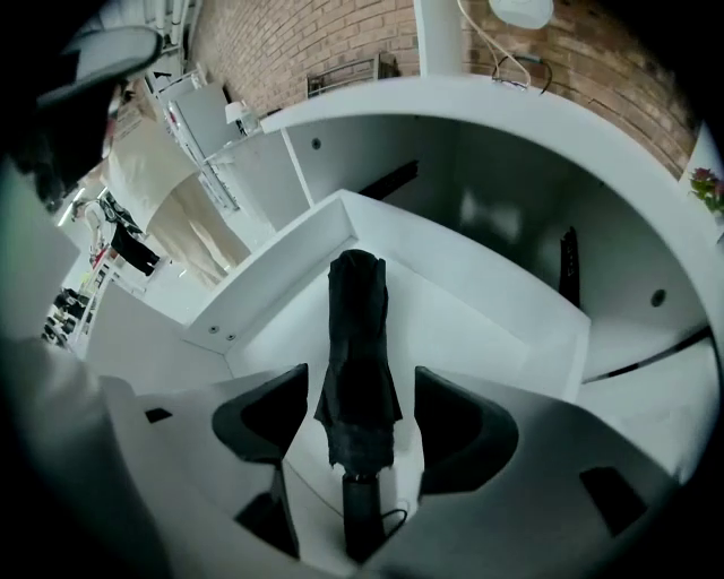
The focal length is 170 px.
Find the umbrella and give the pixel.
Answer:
(360,339)

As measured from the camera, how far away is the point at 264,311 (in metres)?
0.240
